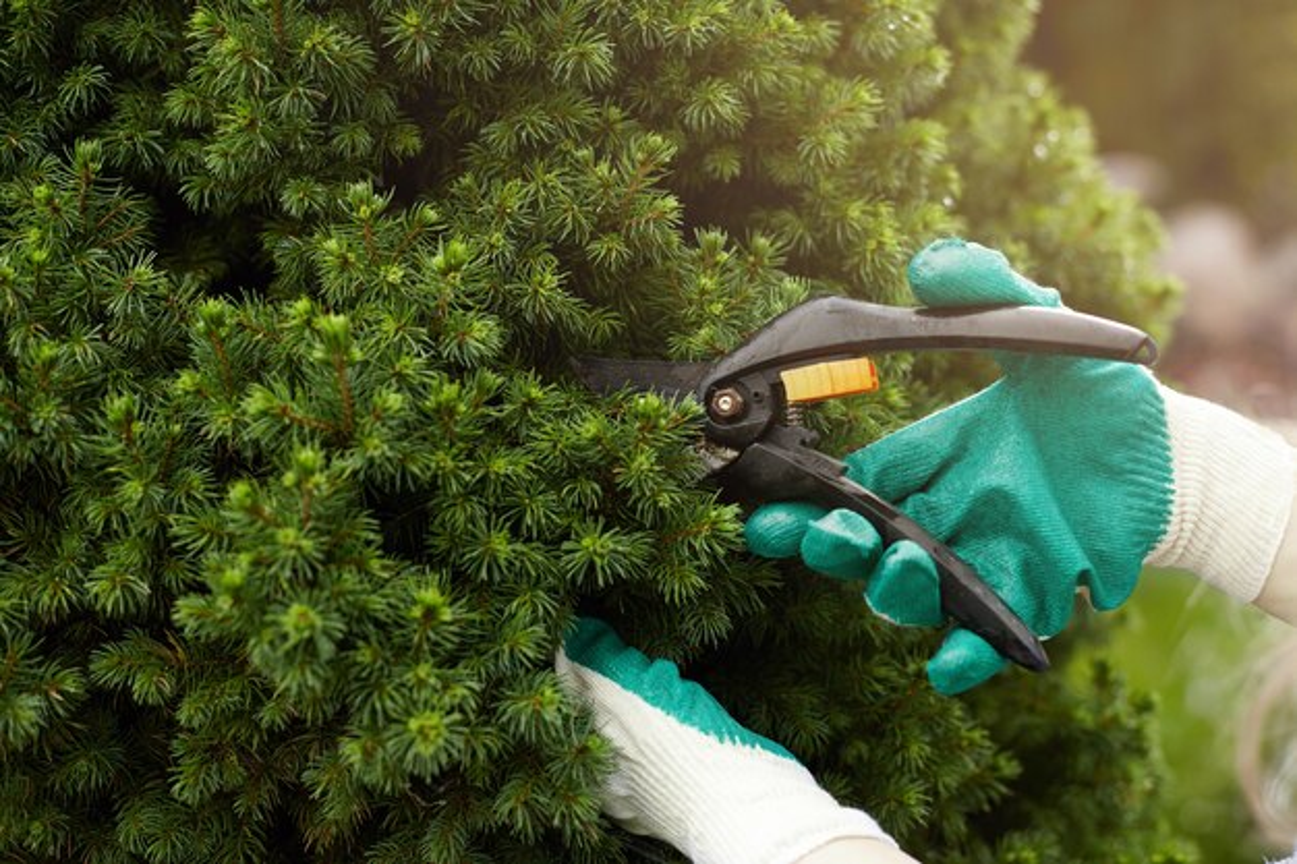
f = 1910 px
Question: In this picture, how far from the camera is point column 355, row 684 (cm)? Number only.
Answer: 59.8

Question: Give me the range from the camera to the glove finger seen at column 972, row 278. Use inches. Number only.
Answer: 25.2

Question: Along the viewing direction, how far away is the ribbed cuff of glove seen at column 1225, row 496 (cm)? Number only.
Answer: 68.1

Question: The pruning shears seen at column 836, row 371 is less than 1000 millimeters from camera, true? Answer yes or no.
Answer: Yes.

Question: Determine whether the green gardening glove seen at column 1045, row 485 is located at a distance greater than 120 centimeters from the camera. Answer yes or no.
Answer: No.

